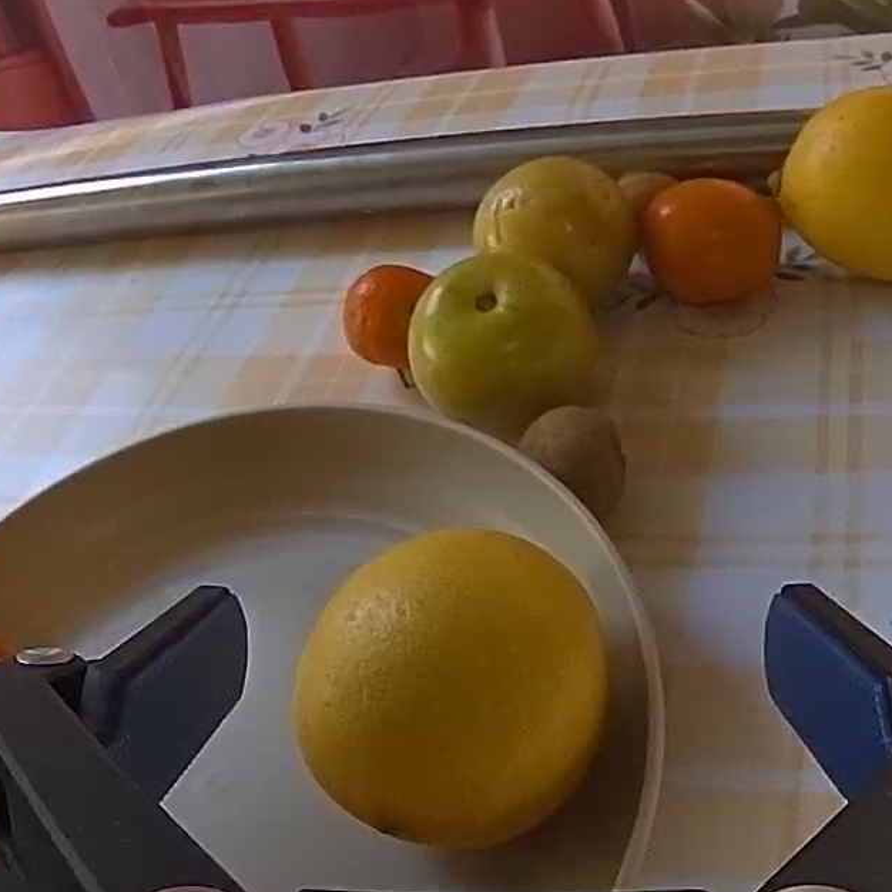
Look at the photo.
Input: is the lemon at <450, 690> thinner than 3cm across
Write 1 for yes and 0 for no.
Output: 0
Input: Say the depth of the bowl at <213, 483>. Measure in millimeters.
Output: 270mm.
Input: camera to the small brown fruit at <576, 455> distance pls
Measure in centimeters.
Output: 24.2cm.
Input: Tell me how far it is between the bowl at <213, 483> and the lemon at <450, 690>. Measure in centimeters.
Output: 12.6cm.
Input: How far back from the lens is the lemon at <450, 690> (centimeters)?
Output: 16.5cm.
